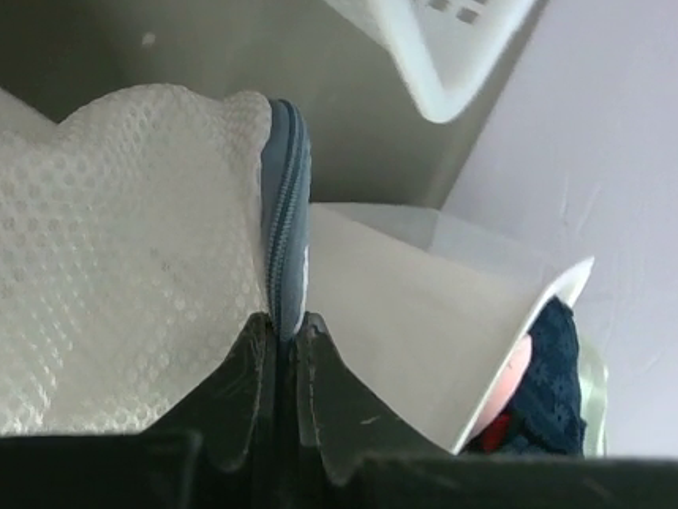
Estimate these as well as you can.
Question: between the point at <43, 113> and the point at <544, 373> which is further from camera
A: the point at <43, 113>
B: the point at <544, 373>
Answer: B: the point at <544, 373>

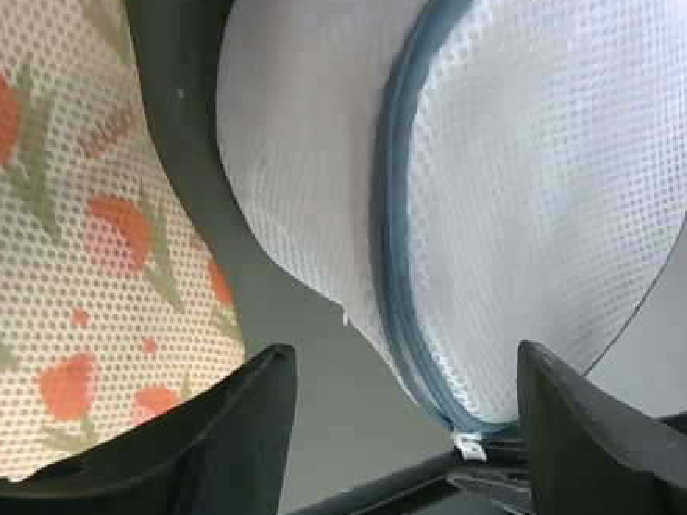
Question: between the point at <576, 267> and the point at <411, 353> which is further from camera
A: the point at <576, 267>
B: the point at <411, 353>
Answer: A: the point at <576, 267>

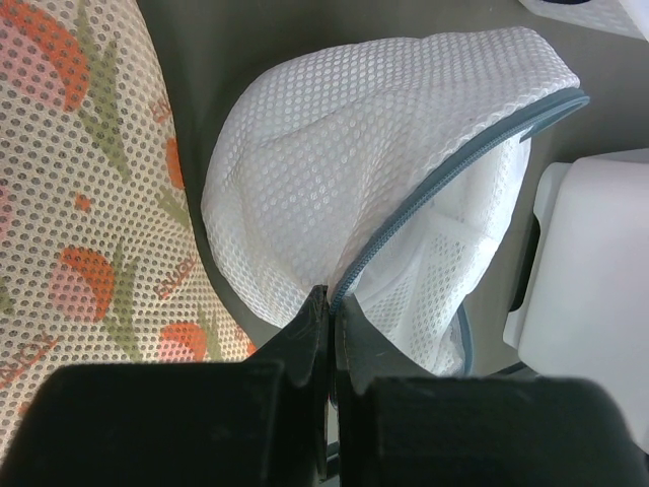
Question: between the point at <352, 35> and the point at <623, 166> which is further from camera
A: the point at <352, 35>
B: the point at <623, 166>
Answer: B: the point at <623, 166>

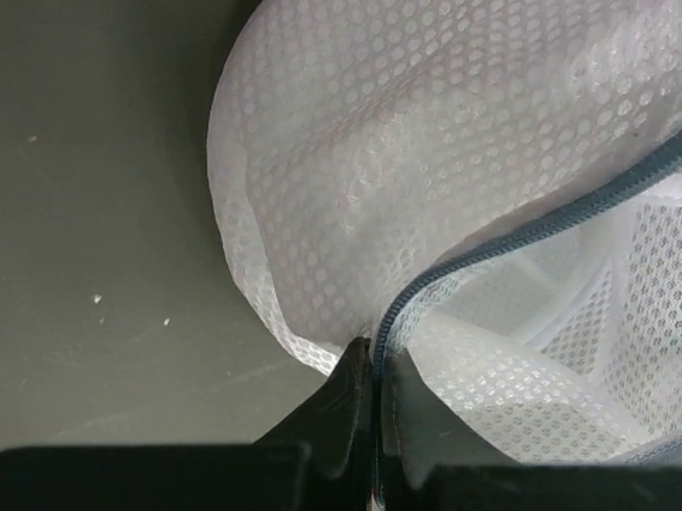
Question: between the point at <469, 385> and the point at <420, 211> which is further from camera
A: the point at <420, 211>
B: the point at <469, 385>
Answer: B: the point at <469, 385>

